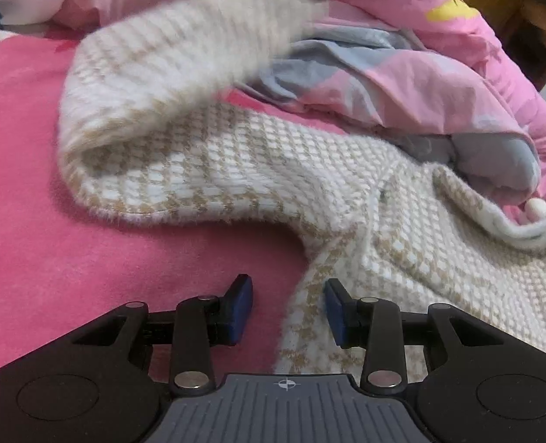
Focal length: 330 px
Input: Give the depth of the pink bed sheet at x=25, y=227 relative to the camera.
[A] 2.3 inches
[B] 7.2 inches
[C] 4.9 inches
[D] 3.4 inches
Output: [C] 4.9 inches
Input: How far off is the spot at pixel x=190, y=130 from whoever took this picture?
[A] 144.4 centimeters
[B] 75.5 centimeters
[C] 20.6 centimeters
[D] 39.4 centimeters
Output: [C] 20.6 centimeters
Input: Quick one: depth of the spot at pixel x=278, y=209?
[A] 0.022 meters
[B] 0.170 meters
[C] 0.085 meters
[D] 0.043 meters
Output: [B] 0.170 meters
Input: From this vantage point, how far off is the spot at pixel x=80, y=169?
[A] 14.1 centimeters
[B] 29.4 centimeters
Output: [A] 14.1 centimeters
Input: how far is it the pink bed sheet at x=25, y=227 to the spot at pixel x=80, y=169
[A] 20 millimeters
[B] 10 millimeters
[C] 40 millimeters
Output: [C] 40 millimeters
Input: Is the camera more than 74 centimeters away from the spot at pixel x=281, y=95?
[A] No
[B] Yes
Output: [A] No
